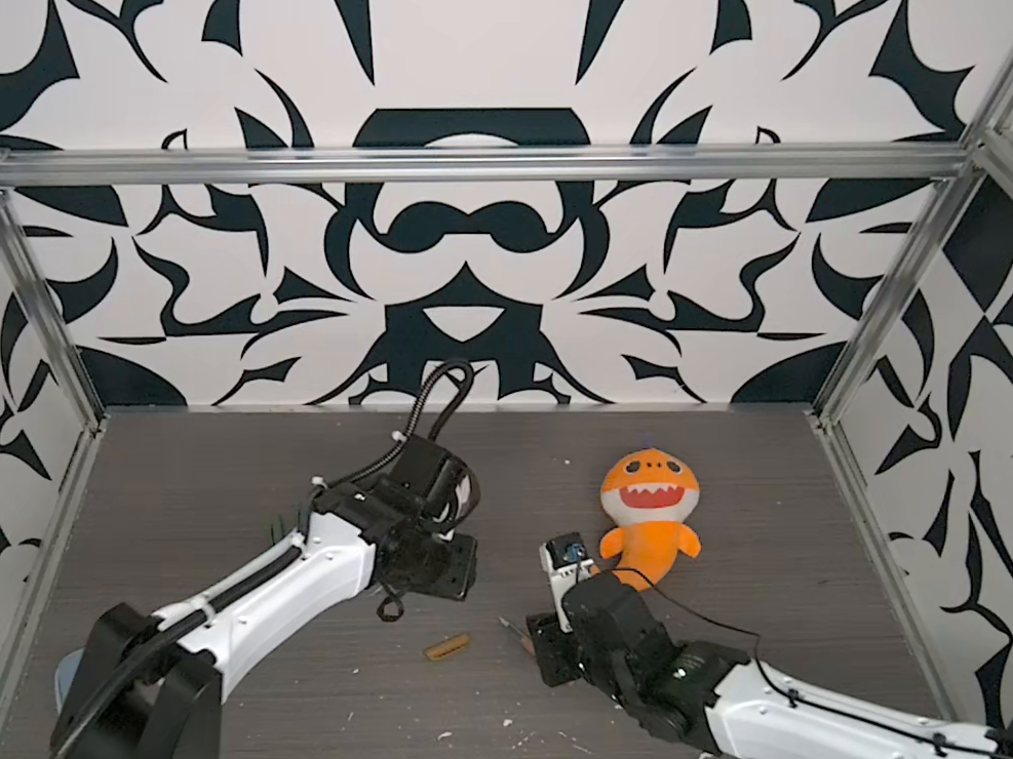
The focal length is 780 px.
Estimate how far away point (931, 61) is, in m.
0.902
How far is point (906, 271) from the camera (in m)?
1.073
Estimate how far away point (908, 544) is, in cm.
110.1
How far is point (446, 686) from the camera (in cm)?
94.3
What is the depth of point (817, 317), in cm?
117.2
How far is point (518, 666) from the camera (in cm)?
96.8
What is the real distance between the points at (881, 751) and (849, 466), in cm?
86.6
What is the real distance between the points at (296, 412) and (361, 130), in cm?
47.5
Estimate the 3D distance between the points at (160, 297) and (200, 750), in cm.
81.4
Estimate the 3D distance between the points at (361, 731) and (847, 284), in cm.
91.8
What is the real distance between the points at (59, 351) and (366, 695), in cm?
71.2
